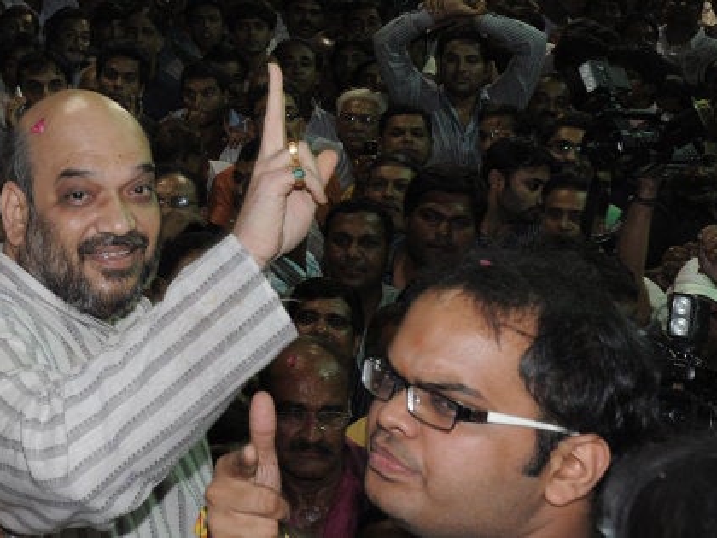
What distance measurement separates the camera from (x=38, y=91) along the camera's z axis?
773cm

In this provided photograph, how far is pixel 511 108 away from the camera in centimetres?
718

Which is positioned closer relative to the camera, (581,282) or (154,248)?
(581,282)

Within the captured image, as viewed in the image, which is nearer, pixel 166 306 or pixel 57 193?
pixel 166 306

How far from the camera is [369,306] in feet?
18.3

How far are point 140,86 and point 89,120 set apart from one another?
18.7 feet

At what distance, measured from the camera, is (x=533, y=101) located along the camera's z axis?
774 centimetres

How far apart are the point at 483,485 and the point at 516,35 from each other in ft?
18.8

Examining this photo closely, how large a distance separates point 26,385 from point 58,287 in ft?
1.25

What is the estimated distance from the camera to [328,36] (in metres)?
9.81

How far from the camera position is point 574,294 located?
197 cm

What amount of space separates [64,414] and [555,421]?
0.64 metres

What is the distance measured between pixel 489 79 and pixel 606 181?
10.6 feet

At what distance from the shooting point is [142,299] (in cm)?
255

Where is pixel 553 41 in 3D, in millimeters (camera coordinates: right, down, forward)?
(1315, -1527, 9786)

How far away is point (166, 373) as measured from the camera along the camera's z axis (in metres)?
1.87

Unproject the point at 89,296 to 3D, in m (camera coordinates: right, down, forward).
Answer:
(-0.43, 0.04, 2.30)

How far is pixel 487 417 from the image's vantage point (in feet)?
6.21

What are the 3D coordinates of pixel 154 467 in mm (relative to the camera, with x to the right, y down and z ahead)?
(-267, 260, 1903)

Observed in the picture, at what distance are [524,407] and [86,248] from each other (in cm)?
78

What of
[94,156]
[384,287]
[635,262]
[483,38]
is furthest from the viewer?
[483,38]

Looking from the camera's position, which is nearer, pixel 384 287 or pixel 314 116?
pixel 384 287

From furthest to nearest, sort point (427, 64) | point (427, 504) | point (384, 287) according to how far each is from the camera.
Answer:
point (427, 64) → point (384, 287) → point (427, 504)
